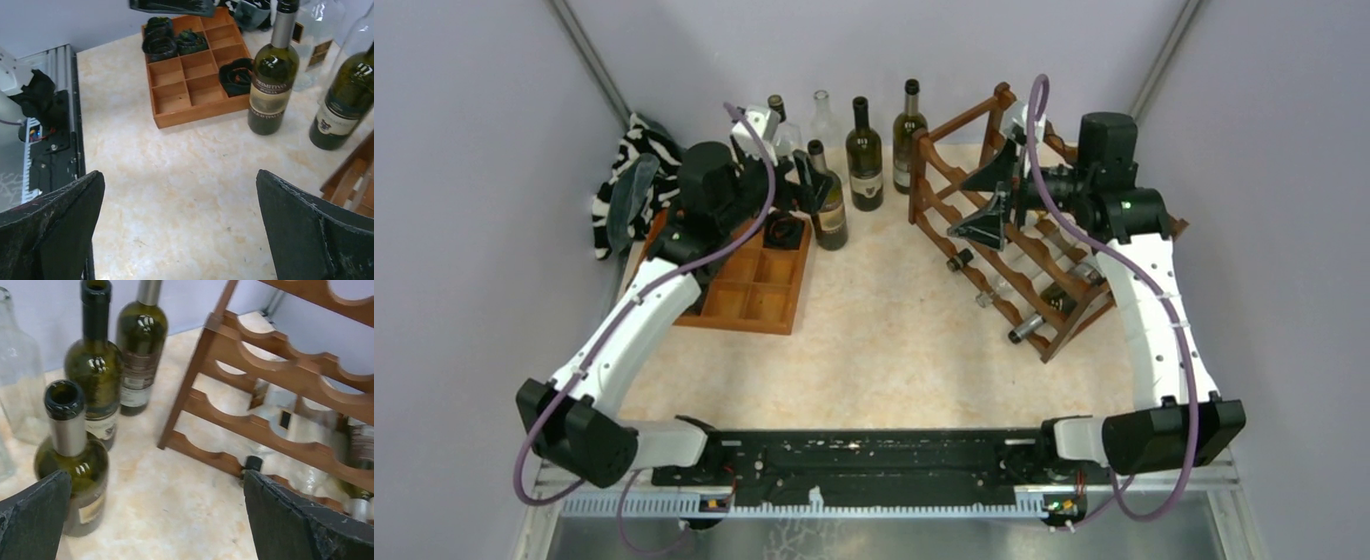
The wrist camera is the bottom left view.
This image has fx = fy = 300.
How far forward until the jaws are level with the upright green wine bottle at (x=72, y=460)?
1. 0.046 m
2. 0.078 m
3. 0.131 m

2.

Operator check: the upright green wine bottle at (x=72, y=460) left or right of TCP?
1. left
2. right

1.

